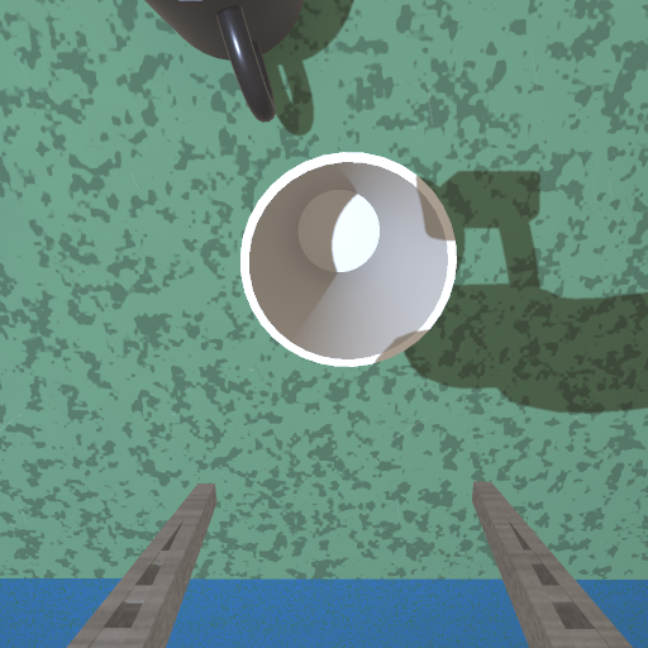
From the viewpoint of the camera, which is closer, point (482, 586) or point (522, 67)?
point (522, 67)

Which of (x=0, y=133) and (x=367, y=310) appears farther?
(x=0, y=133)

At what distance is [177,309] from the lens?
272 mm

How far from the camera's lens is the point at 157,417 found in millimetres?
296

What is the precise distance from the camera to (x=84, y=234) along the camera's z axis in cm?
25.8

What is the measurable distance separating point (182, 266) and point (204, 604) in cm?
148.0

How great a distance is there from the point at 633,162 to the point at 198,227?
0.810 ft

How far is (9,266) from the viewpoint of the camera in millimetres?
264

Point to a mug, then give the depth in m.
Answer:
(225,4), 0.160 m

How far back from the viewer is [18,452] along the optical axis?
11.96 inches

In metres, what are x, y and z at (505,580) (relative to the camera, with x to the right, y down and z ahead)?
(0.031, 0.044, 0.077)

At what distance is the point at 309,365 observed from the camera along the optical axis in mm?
284

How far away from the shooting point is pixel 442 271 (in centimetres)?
16.0

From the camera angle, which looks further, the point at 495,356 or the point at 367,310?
the point at 495,356

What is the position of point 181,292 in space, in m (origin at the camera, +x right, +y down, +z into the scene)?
(-0.085, -0.019, 0.269)

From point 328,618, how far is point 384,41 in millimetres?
1604

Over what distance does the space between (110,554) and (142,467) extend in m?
0.08

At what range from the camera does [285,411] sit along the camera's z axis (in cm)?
29.4

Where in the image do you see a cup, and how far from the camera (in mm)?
(348, 260), 259 mm
